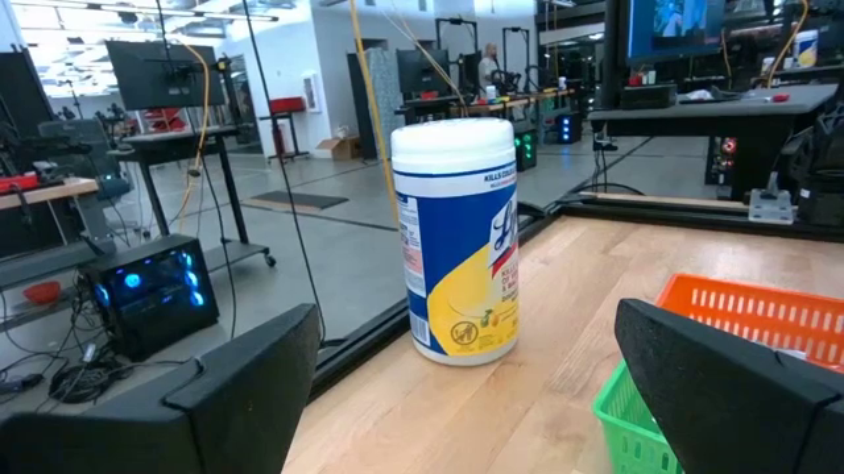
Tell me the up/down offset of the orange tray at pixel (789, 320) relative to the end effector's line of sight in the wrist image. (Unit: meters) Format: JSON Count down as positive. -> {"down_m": 0.128}
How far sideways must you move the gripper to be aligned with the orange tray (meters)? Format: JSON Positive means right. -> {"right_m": 0.294}
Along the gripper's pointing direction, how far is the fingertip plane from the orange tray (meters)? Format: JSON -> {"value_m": 0.215}
